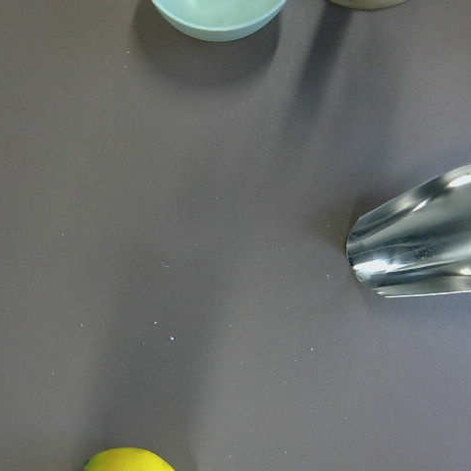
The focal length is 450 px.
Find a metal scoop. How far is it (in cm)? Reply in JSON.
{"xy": [433, 240], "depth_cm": 36.7}
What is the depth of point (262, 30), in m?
0.42
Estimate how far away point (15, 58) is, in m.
0.43
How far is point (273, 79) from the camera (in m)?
0.41
